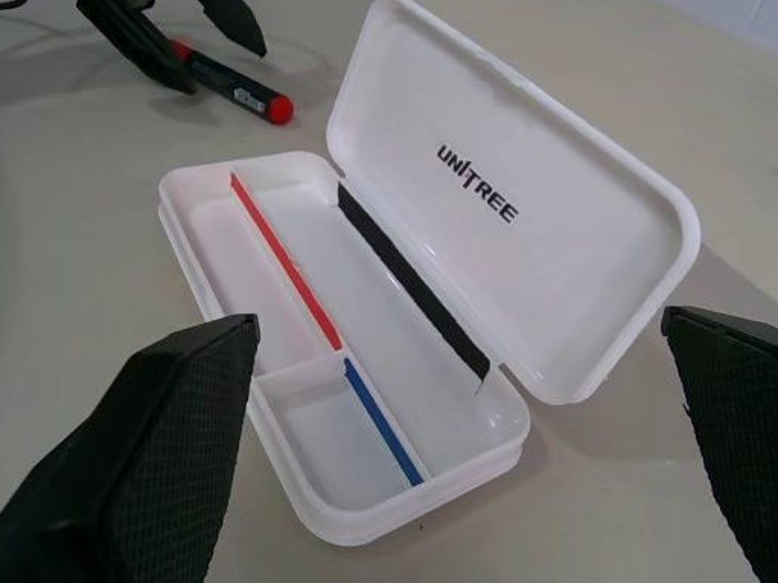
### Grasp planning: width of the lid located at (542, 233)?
9.3cm.

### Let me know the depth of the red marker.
37.5cm.

